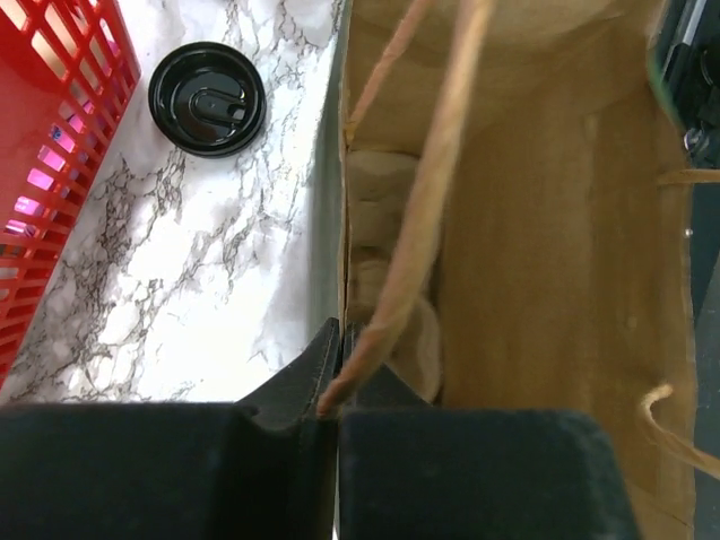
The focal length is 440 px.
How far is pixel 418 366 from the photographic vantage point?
1.097 ft

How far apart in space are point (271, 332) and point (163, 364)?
0.09 meters

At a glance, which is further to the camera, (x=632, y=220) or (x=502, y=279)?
(x=502, y=279)

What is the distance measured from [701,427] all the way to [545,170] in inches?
16.45

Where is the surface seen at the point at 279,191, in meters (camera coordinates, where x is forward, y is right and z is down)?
(0.393, -0.071, -0.069)

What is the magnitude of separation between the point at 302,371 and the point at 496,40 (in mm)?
174

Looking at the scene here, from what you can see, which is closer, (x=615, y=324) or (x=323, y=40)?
(x=615, y=324)

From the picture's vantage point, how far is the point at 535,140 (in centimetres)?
22.9

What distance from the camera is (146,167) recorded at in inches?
14.73

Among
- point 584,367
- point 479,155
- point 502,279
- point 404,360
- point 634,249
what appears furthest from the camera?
point 404,360

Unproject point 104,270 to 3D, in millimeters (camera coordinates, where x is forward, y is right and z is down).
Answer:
(366, -212, 1)

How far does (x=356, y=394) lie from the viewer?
0.09 metres

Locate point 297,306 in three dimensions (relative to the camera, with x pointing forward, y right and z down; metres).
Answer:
(0.393, -0.055, 0.033)

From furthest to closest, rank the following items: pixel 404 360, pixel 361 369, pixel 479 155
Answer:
1. pixel 404 360
2. pixel 479 155
3. pixel 361 369

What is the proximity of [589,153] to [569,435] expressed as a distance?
19.5cm

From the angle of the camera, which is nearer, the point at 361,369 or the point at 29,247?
the point at 361,369

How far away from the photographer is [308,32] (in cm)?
40.2

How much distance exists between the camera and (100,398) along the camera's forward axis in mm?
362

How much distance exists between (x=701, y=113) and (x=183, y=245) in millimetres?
542

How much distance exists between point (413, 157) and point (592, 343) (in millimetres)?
211

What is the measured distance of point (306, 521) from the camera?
69 millimetres

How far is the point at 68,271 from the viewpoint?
1.183 ft

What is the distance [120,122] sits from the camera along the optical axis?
0.37 m
